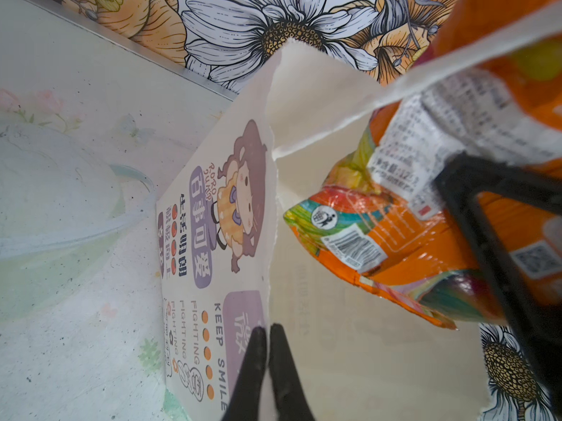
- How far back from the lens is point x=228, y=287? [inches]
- Approximately 5.3 inches
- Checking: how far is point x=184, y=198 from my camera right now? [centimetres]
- Approximately 21.8 centimetres
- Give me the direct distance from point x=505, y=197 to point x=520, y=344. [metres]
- Approximately 0.051 metres
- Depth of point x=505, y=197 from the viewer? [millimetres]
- Approximately 87 millimetres
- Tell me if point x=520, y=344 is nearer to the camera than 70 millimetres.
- No
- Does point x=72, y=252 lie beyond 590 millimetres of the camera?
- No
